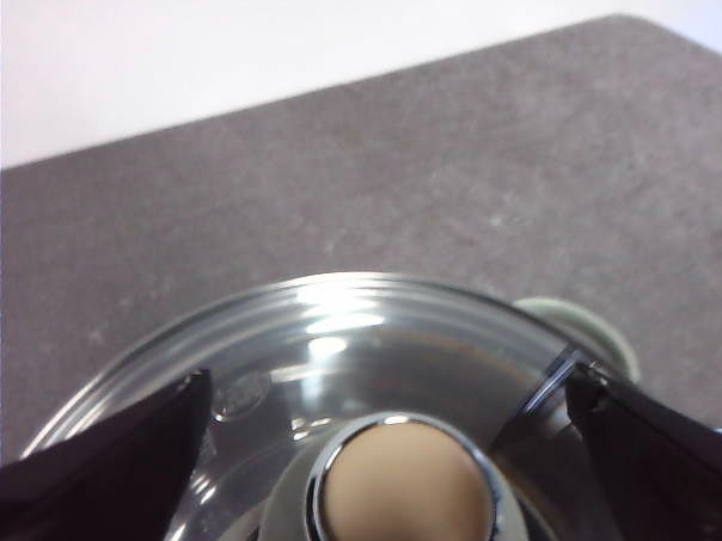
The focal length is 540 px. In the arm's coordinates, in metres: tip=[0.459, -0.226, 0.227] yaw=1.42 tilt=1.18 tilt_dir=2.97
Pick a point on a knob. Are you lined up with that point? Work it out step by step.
Knob: at (405, 495)
Where the gripper would land if lowered straight down: (387, 422)
Offset right in the picture ≈ 0.004 m
Offset up in the picture ≈ -0.019 m
Picture right, in the arm's axes = (cos(yaw), sin(yaw)) = (cos(1.42), sin(1.42)) = (0.150, 0.989)
Picture up, in the arm's axes = (-sin(yaw), cos(yaw)) = (-0.989, 0.150)
Move = offset right × picture right + offset up × picture up = 0.004 × (0.150, 0.989) + (-0.019) × (-0.989, 0.150) = (0.019, 0.001) m
New position = tip + move = (0.459, -0.226) + (0.019, 0.001) = (0.478, -0.225) m
Distance to move = √(0.019² + 0.001²) = 0.019 m
Lined up (within 0.02 m)? 0.019 < 0.02, so yes
